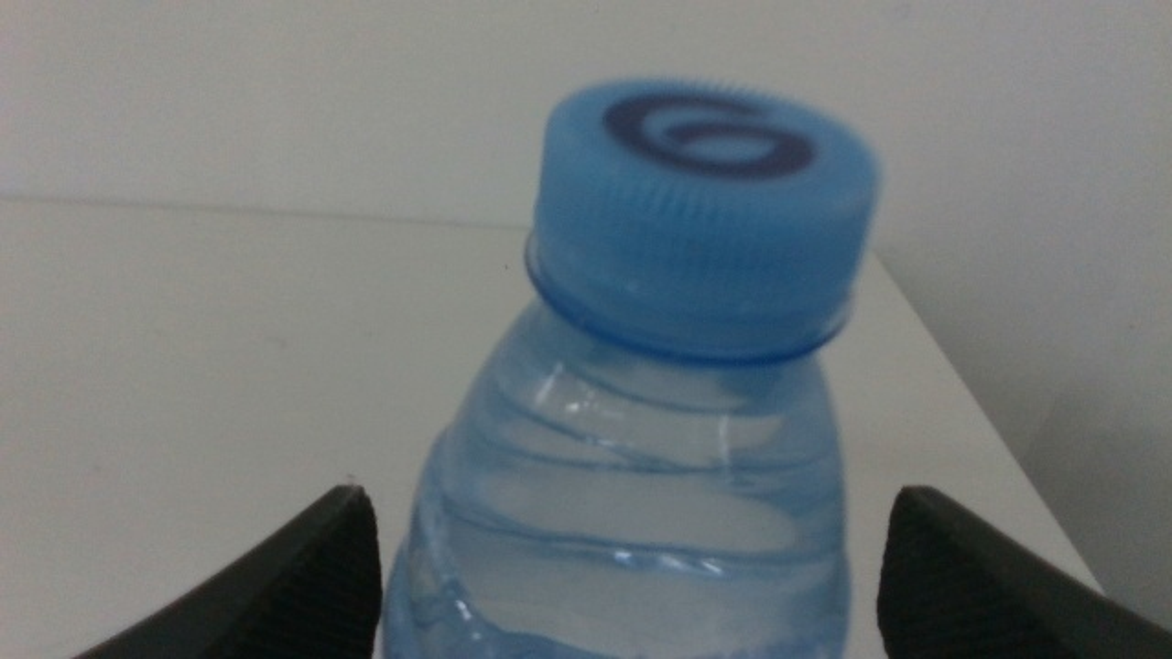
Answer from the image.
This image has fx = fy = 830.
If the robot must leave behind whichever item appears nearer the top of the photo, which of the blue cap at (x=705, y=198) or the bottle at (x=625, y=533) does it take?

The bottle

Rejecting the object shown lower in the frame, which of the bottle at (x=625, y=533) or the blue cap at (x=705, y=198) would be chosen?

The blue cap

Does the bottle at (x=625, y=533) fail to be farther from the camera than the blue cap at (x=705, y=198)?

Yes

